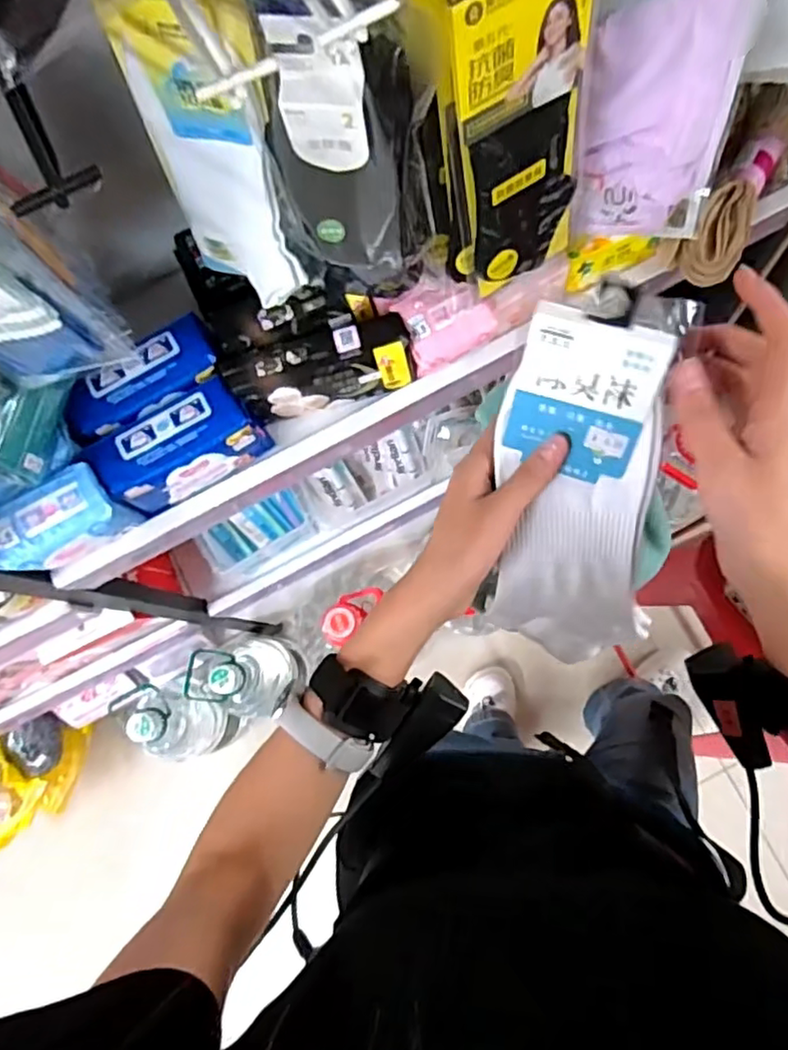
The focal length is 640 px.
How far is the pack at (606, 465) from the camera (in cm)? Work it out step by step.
Opposite edges: (604, 319), (554, 658)
Physical size ≈ 20.4 cm
Size in the image = √((604 - 554)² + (658 - 319)²) = 343 px
Depth = focal length · physical size / size in the image = 640 · 20.4 / 343 = 38.1 cm
